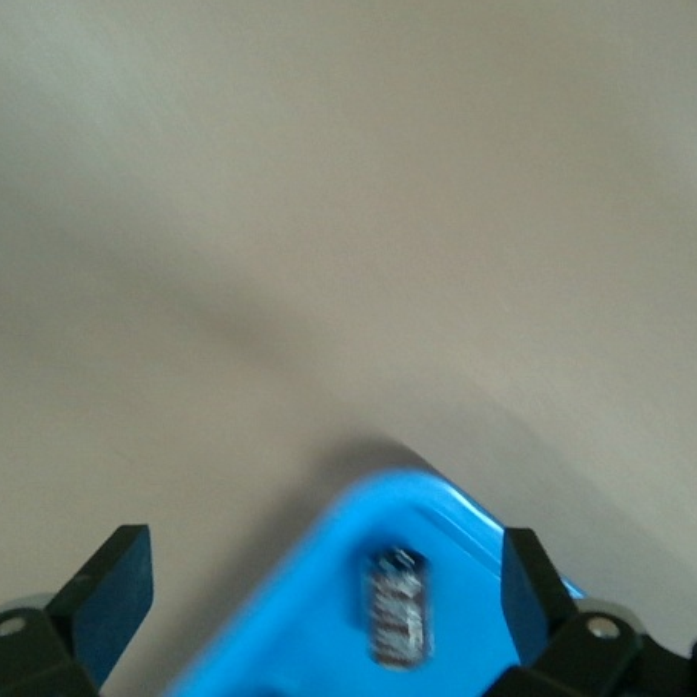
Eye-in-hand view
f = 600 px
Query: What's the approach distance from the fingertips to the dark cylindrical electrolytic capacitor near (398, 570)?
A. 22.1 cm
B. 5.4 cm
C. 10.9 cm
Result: C.
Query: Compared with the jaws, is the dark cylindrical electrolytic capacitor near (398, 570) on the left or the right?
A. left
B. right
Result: B.
